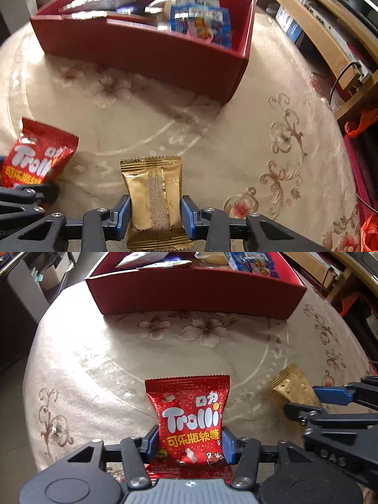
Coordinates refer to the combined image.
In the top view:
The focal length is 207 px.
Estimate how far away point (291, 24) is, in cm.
52.6
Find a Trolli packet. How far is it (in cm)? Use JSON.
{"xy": [38, 160], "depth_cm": 16.5}
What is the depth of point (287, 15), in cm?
54.3
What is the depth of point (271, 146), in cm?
20.0
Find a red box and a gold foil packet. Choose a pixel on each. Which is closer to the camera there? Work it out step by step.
Red box: at (158, 60), depth ~ 20.2 cm
Gold foil packet: at (155, 188), depth ~ 14.2 cm
Depths: 14.2 < 20.2
Closer: gold foil packet
